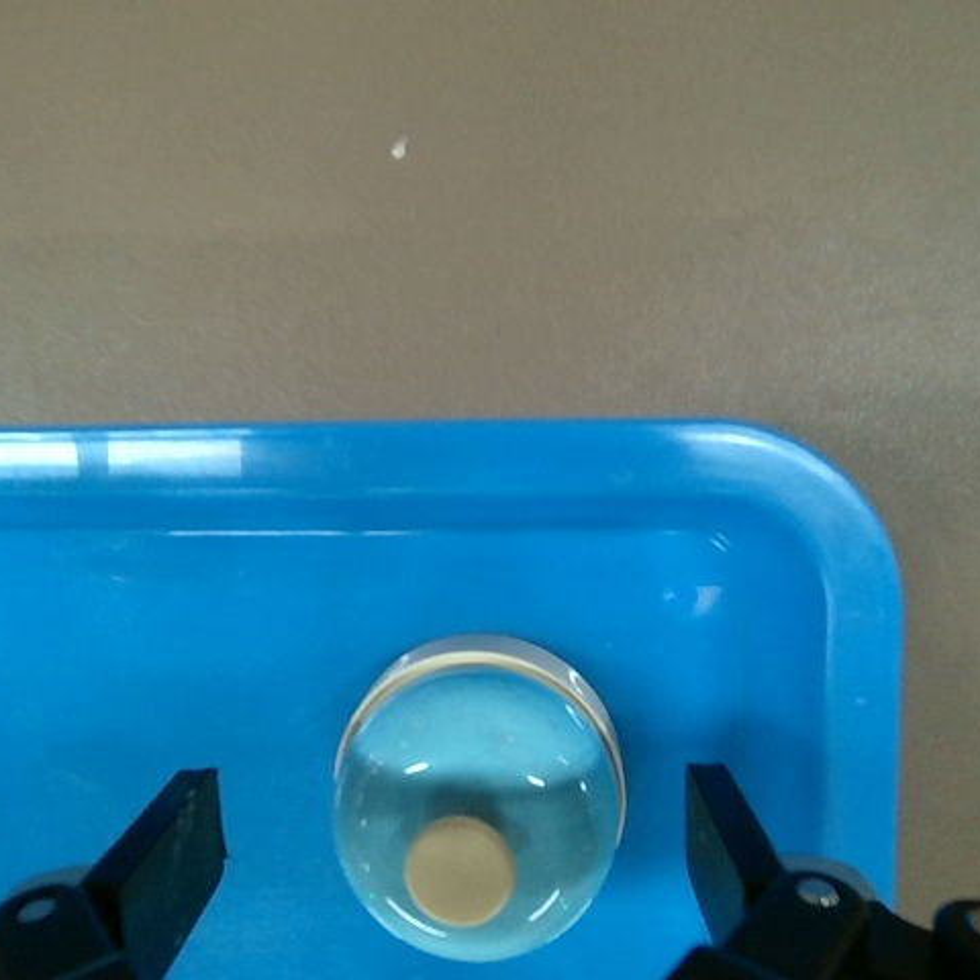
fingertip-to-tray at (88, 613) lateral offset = 9.0 cm to the left.
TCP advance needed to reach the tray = 3.0 cm.
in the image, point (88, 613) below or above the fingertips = Above.
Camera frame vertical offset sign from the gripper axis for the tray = Up.
